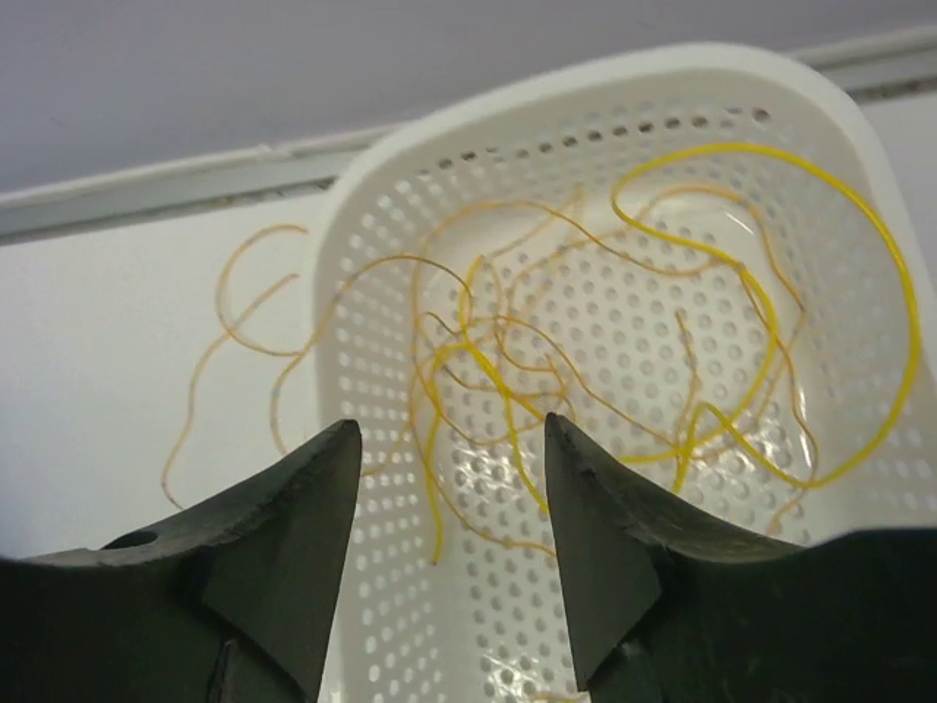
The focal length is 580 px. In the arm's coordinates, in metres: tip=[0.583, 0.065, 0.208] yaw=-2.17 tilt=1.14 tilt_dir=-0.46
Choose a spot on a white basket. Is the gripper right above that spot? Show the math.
White basket: at (470, 629)
Where the gripper would land: (555, 466)
Error right in the image ≈ -0.048 m
Error up in the image ≈ -0.082 m
Image right, in the arm's axes = (cos(yaw), sin(yaw)) = (cos(-2.17), sin(-2.17)) = (-0.564, -0.826)
Image up, in the arm's axes = (-sin(yaw), cos(yaw)) = (0.826, -0.564)
Move = error right × image right + error up × image up = -0.048 × (-0.564, -0.826) + (-0.082) × (0.826, -0.564) = (-0.041, 0.086) m
New position = tip + move = (0.583, 0.065) + (-0.041, 0.086) = (0.542, 0.151) m
Length of the move = √((-0.041)² + 0.086²) = 0.095 m
Lined up (within 0.02 m)? 0.095 ≥ 0.02, so no
